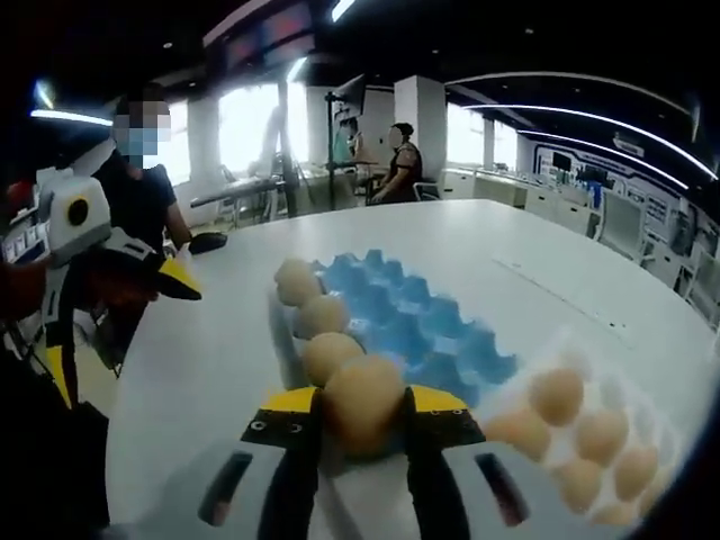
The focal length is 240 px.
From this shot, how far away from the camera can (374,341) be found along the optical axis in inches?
6.71

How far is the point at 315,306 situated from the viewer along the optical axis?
179mm

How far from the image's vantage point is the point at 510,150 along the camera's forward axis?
5202mm

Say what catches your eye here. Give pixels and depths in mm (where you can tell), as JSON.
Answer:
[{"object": "white tray", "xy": [585, 433]}, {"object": "blue egg tray", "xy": [419, 324], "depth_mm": 187}]

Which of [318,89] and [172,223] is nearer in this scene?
[172,223]

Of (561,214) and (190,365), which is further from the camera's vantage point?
(561,214)

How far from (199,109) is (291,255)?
4.69m

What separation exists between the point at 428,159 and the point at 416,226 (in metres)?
1.90

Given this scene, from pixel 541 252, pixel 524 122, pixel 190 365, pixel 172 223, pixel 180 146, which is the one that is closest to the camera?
pixel 190 365

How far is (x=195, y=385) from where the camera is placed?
159mm

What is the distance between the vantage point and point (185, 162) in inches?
116.95

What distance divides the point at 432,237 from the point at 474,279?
0.17 metres

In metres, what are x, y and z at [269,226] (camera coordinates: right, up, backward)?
(-0.248, 0.136, -0.582)

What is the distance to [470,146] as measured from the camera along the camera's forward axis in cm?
478.9

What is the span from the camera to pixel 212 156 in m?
3.18

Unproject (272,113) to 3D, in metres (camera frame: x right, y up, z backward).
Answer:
(-0.311, 0.567, -0.625)

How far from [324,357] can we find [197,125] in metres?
4.84

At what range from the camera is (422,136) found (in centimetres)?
364.3
